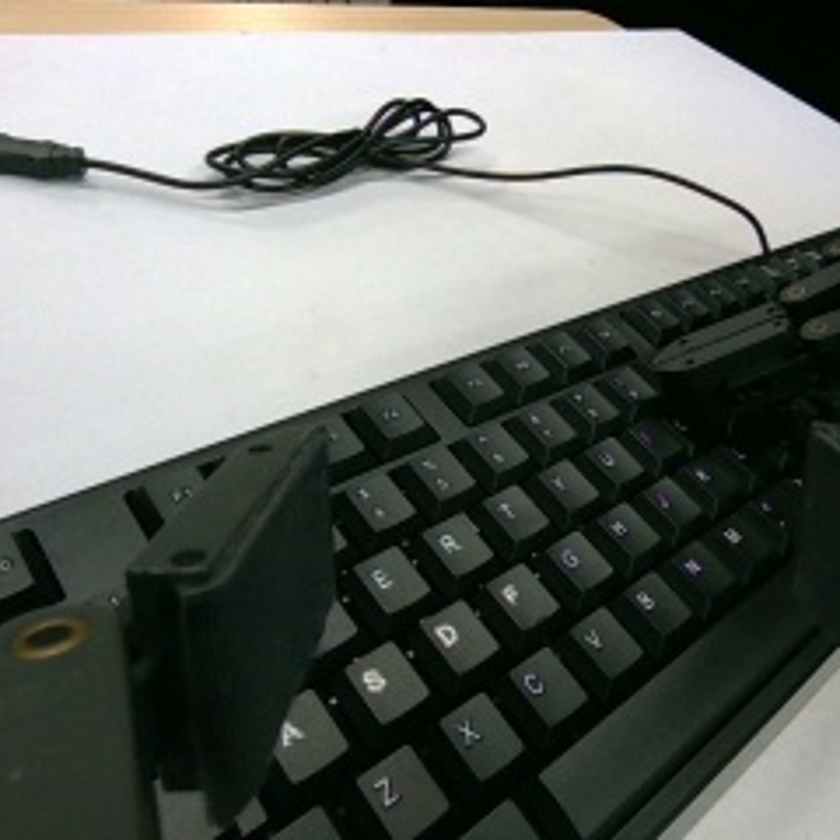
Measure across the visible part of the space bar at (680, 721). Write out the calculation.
Actual size: about 1.6 cm
Edge pixels: (648, 684), (701, 744)
Apparent size = sqrt((701 - 648)^2 + (744 - 684)^2) = 80 px
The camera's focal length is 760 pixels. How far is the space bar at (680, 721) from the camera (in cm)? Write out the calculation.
Depth = focal length * actual size / apparent size = 760 * 1.6 / 80 = 15.2 cm
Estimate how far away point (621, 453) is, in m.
0.21
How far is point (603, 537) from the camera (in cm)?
19.3
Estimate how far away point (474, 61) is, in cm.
46.3
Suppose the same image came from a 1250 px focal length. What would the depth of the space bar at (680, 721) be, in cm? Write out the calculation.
Depth = focal length * actual size / apparent size = 1250 * 1.6 / 80 = 25.0 cm
